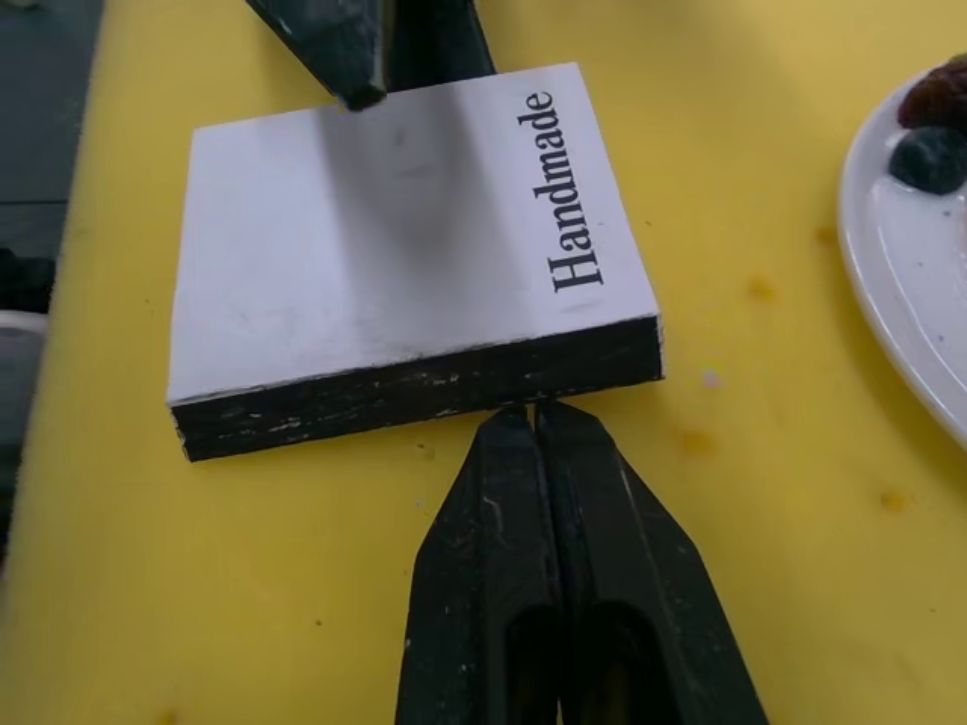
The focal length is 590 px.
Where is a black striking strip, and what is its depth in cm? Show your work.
Pixel: (425, 390)
Opposite edges: (178, 433), (658, 347)
Size in the image = √((658 − 178)² + (433 − 347)²) = 488 px
Physical size ≈ 8.3 cm
Depth = focal length × physical size ÷ size in the image = 590 × 8.3 ÷ 488 = 10.0 cm
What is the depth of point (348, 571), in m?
0.096
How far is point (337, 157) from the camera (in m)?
0.118
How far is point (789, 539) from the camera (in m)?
0.099
